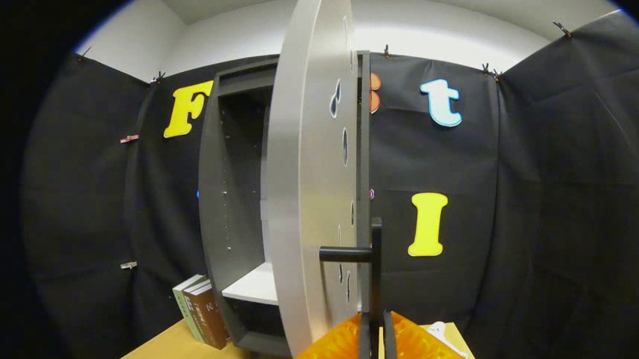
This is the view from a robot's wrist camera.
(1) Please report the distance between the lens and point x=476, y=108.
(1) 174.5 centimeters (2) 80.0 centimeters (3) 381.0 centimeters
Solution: 2
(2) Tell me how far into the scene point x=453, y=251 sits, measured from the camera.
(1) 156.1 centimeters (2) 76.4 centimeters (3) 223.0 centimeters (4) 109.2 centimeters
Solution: 2
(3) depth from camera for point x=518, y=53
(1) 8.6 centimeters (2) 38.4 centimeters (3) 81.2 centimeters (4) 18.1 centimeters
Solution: 3
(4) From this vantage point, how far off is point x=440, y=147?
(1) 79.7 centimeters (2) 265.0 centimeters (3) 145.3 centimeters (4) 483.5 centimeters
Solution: 1
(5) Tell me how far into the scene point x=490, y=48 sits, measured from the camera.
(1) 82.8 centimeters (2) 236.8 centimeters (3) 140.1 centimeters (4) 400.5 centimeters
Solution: 1
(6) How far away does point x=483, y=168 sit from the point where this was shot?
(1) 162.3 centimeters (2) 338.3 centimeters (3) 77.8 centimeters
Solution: 3
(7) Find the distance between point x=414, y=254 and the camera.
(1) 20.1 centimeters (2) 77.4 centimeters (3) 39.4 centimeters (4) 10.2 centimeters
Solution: 2
